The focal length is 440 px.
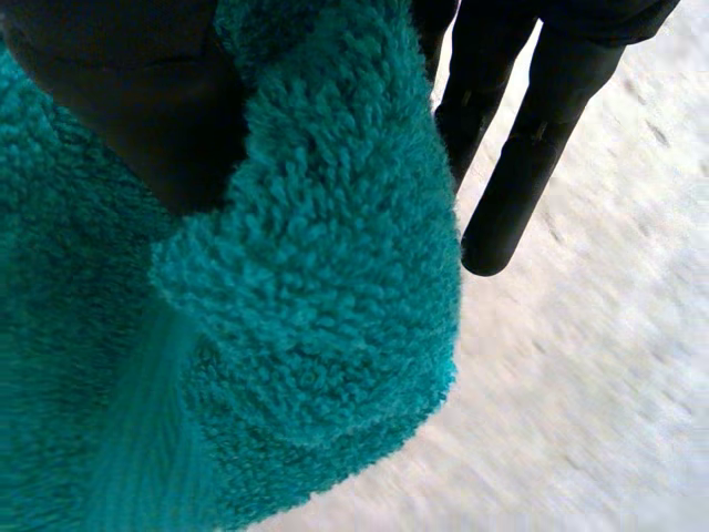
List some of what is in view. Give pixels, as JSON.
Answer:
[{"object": "green towel", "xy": [288, 320]}]

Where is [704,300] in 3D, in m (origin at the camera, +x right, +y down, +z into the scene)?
(0.445, 0.049, 0.544)

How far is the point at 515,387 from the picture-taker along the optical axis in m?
0.51

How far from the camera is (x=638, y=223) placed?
1.839 ft

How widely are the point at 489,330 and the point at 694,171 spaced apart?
1.194ft

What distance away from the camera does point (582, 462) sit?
1.628ft

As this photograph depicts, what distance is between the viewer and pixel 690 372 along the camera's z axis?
1.720ft

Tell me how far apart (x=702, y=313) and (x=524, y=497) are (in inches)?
12.66

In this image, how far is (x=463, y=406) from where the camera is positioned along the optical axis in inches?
19.77

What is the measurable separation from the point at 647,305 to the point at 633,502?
23.0 cm

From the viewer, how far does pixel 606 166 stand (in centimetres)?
57.4

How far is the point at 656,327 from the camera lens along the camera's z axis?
53.4 centimetres

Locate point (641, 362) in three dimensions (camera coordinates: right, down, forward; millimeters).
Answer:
(353, 122, 524)

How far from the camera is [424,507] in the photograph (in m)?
0.48

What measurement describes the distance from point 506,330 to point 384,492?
0.761 feet
